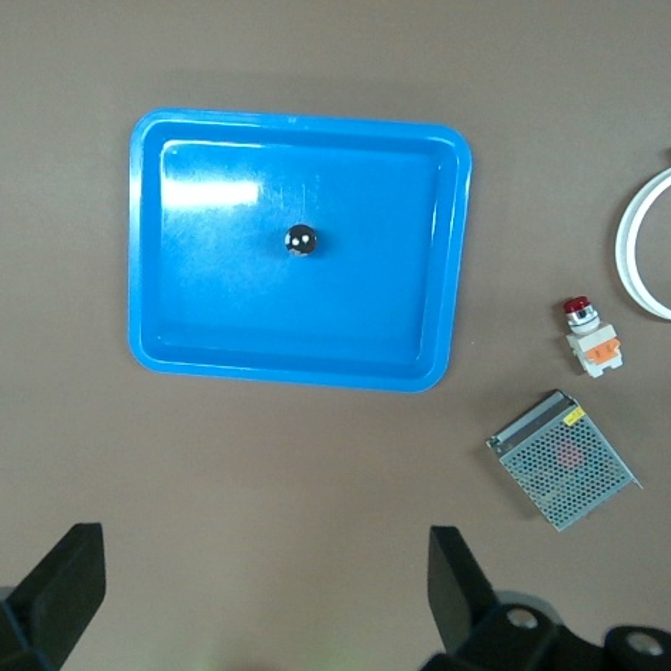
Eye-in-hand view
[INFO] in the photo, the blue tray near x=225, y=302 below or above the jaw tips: above
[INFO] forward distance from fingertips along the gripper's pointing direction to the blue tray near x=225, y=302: 43.5 centimeters
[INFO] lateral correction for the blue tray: 7.1 centimeters to the left
